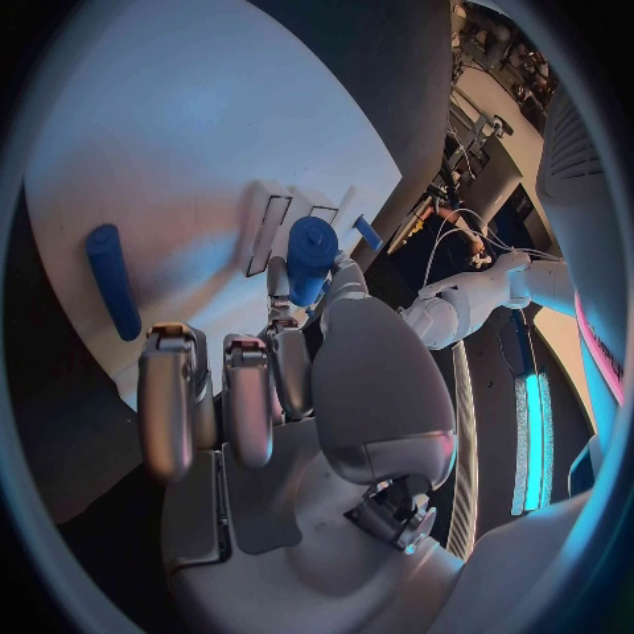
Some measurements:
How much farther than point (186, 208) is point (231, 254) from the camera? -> 47 mm
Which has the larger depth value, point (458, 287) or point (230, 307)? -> point (458, 287)
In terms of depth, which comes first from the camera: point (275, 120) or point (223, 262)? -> point (275, 120)
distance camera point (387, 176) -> 209 mm
